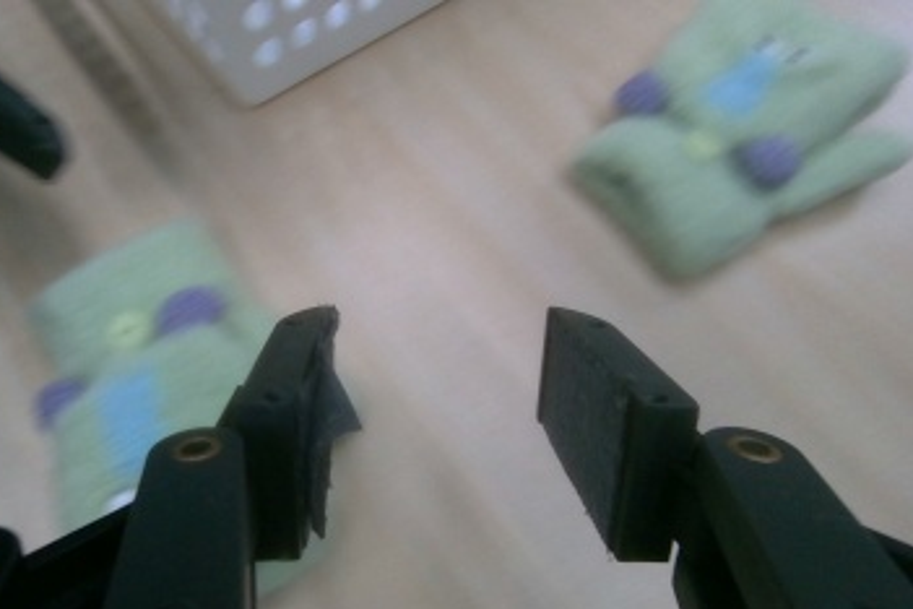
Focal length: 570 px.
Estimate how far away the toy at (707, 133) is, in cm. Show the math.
True span ≈ 10.9 cm
Opposite edges: (590, 197), (884, 39)
Apparent span = √((884 − 590)² + (197 − 39)²) = 334 px
Distance from the camera = focal length × true span / apparent span = 570 × 10.9 / 334 = 18.6 cm
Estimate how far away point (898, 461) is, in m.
0.15
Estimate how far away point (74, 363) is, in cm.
16.1
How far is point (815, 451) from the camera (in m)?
0.16
